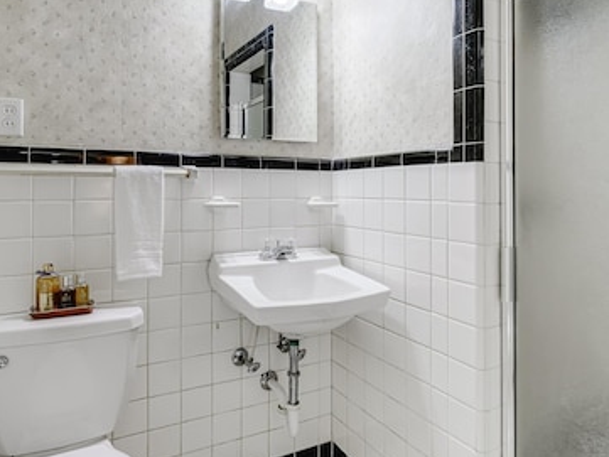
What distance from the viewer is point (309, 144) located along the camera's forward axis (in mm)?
1937

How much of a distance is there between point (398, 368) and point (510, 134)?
86cm

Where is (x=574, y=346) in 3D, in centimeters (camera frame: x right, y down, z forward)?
(70, 30, 126)

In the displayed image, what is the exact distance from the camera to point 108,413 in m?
1.43

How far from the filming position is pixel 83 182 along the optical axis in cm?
153

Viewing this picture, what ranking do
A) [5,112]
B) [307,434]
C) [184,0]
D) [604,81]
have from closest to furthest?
[604,81], [5,112], [184,0], [307,434]

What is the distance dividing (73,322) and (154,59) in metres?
0.92

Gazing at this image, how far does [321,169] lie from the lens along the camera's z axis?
1978 mm

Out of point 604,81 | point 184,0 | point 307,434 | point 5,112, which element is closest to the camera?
point 604,81

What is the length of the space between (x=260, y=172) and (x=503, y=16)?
0.98 metres

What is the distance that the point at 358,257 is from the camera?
6.11 ft

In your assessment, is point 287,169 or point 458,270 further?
point 287,169

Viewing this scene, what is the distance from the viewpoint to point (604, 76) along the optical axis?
1.15 meters

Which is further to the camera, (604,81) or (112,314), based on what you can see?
(112,314)

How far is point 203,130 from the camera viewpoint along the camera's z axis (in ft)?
5.64

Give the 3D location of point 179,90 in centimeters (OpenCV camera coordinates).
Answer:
(-46, -51, 167)

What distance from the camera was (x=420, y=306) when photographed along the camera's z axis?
1.56 m

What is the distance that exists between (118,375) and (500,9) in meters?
1.57

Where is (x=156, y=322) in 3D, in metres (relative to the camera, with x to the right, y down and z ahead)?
(-0.53, 0.33, 1.67)

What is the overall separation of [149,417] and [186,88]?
3.90 feet

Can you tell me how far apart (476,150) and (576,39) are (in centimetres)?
37

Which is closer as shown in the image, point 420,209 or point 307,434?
point 420,209

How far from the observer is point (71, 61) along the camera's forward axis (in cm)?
150
